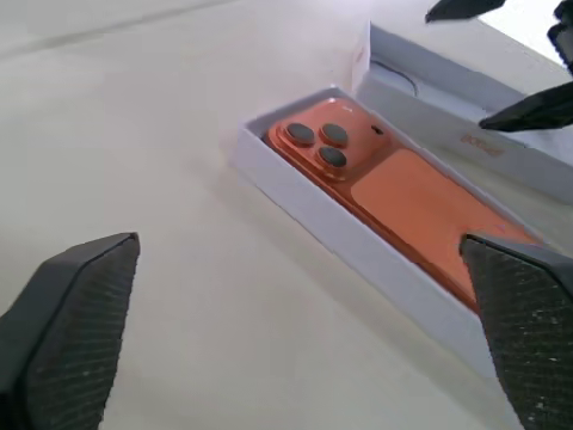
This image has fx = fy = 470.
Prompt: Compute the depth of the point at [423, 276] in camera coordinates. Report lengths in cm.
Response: 19.5

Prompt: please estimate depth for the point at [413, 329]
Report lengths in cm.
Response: 19.9

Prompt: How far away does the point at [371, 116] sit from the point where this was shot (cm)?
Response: 26.4

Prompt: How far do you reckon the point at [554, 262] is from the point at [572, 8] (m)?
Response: 0.247

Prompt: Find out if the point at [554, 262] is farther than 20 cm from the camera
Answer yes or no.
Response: no

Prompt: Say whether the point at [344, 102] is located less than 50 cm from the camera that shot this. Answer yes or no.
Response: yes

